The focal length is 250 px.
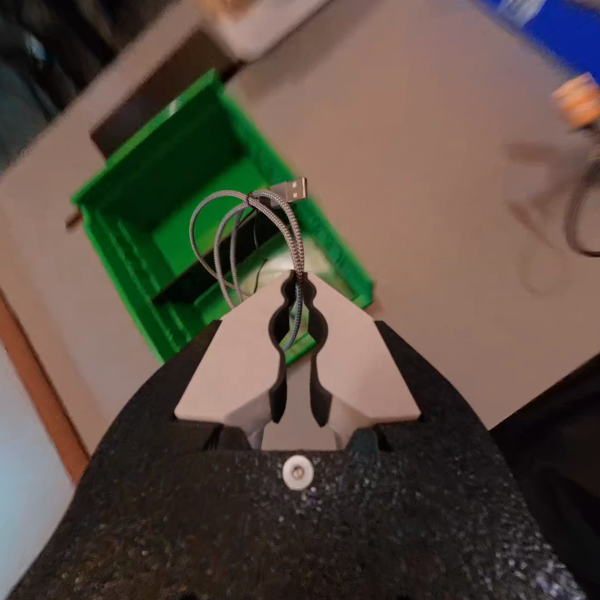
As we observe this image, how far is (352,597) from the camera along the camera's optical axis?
3.7cm

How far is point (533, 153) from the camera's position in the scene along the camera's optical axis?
11.83 inches

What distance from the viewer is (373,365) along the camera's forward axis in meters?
0.078

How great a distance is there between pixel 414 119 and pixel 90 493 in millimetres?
434

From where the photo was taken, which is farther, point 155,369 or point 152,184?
point 155,369

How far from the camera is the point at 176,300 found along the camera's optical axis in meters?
0.322

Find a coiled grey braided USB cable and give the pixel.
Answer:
[299, 253]

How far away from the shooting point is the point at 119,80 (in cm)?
41.2

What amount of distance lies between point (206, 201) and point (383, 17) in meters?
0.388

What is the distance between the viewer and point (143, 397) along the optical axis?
0.068m

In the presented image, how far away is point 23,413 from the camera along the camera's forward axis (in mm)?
364

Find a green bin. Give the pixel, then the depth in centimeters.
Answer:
[136, 201], 32.9 centimeters

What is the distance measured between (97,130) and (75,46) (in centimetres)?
170.1

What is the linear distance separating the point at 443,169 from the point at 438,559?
38.0cm

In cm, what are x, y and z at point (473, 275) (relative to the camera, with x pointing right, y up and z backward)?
(20.8, 2.9, -30.2)

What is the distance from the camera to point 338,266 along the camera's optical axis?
0.286 m

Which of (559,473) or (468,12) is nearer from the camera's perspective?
(559,473)

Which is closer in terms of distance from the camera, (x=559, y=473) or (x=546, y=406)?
(x=559, y=473)

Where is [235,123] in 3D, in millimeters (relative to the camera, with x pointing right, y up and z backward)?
(-76, 207, -295)

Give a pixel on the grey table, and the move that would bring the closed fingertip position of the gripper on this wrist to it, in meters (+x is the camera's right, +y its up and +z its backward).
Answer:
(405, 146), offset (0.138, 0.186, -0.175)
